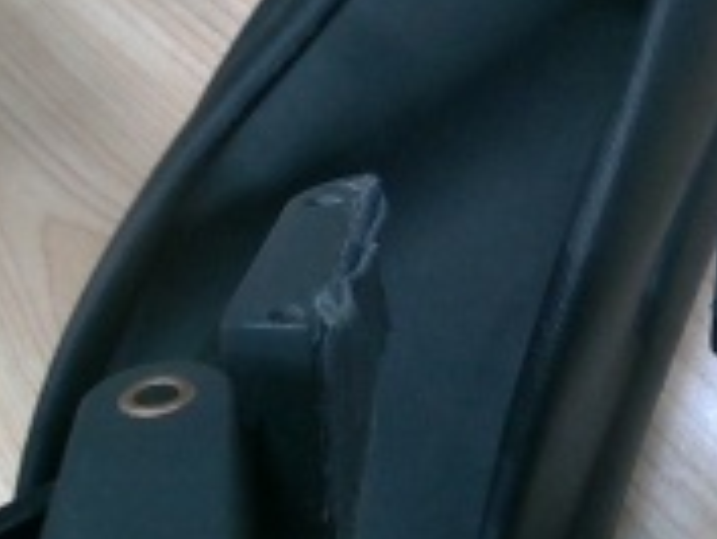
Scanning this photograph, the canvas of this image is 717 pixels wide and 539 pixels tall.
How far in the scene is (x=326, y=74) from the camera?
0.606ft

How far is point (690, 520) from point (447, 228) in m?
0.068

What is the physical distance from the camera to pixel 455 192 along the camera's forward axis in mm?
173

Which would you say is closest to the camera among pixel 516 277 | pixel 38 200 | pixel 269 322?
pixel 269 322

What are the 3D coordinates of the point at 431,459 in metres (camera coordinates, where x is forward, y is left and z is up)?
(0.151, -0.013, -0.032)

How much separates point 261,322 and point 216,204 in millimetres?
108

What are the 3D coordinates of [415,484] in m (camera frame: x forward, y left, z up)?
(0.149, -0.010, -0.035)

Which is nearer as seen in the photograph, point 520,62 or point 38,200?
point 520,62

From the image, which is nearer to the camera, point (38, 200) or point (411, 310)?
point (411, 310)

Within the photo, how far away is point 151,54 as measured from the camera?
237mm

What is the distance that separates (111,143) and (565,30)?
0.386 ft

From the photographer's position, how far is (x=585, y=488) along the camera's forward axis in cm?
12.4

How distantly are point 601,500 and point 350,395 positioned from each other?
72 mm

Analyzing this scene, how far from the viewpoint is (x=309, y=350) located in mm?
73

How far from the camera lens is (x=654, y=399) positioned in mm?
145

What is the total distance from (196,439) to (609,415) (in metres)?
0.078

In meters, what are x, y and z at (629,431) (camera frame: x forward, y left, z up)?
(0.139, -0.044, -0.026)

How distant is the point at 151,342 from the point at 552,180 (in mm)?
82

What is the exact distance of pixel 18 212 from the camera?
23.0 cm

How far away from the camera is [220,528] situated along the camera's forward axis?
6.1cm

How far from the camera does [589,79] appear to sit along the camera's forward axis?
17.1 centimetres

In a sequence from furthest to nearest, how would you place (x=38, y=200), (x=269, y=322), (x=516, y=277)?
(x=38, y=200), (x=516, y=277), (x=269, y=322)
